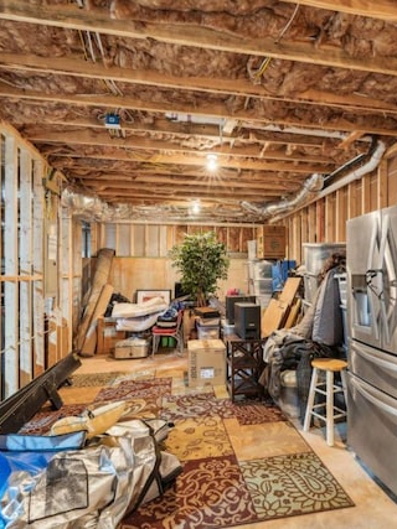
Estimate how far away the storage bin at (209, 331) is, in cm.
500.4
